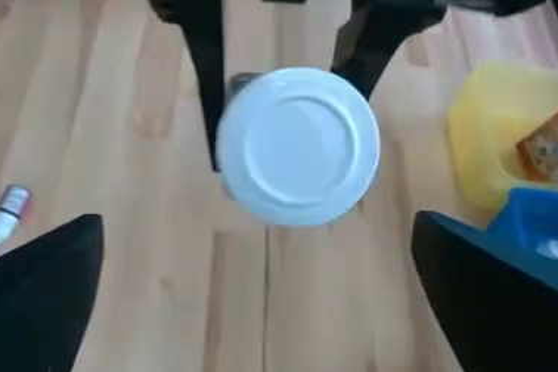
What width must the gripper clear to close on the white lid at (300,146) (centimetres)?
about 4.4 centimetres
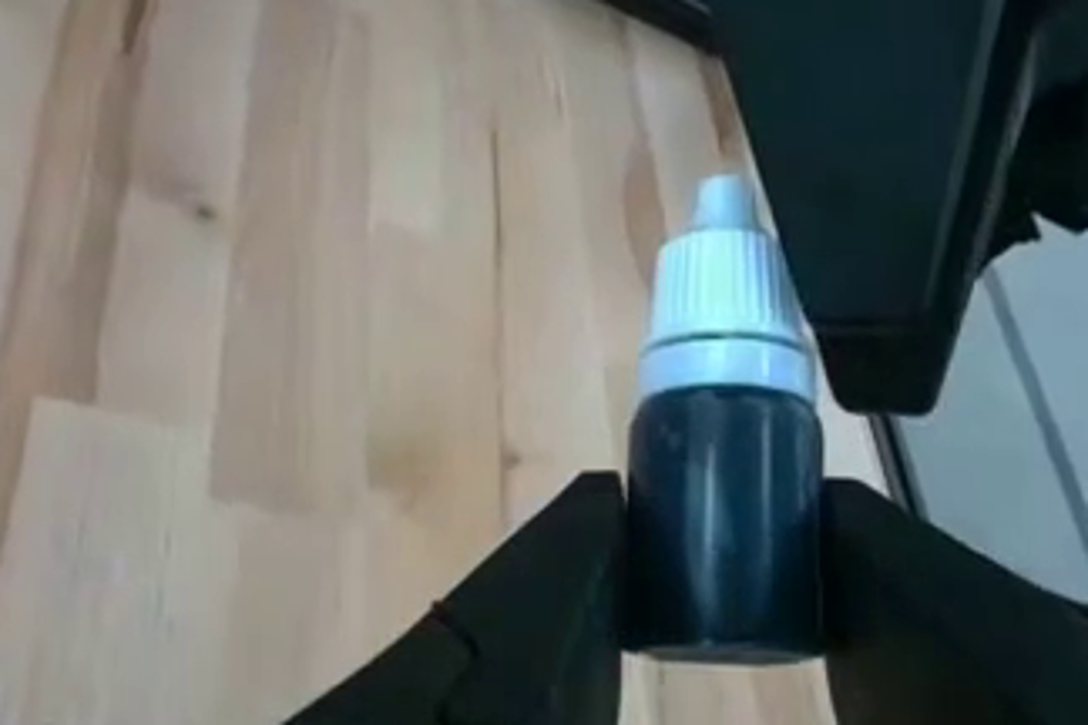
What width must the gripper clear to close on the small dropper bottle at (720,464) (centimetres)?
about 1.7 centimetres
